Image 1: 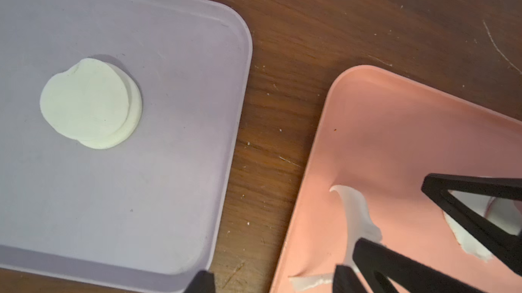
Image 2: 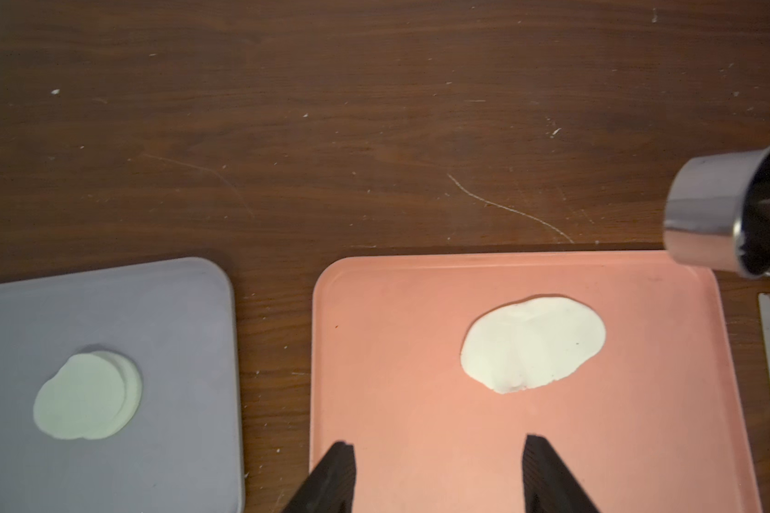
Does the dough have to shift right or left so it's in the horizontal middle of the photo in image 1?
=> Right.
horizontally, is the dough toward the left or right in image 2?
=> Right.
